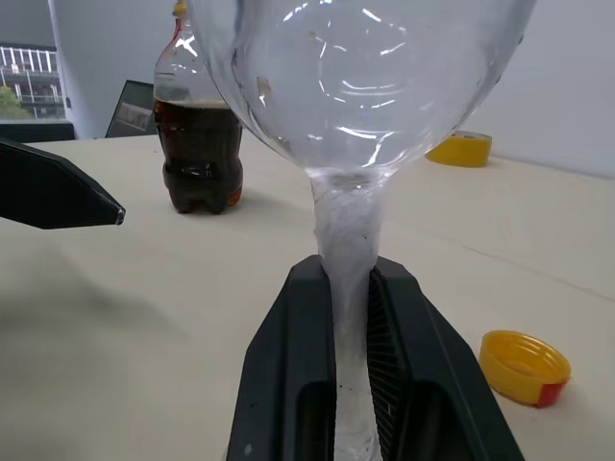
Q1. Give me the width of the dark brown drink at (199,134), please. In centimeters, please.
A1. About 5.5 cm.

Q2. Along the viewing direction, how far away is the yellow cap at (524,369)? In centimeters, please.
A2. About 15.0 cm.

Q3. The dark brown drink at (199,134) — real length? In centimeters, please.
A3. About 7.7 cm.

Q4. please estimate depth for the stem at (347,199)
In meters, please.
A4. About 0.081 m.

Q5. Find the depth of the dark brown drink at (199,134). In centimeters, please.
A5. About 27.9 cm.

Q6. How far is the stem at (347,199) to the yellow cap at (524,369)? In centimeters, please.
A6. About 12.2 cm.

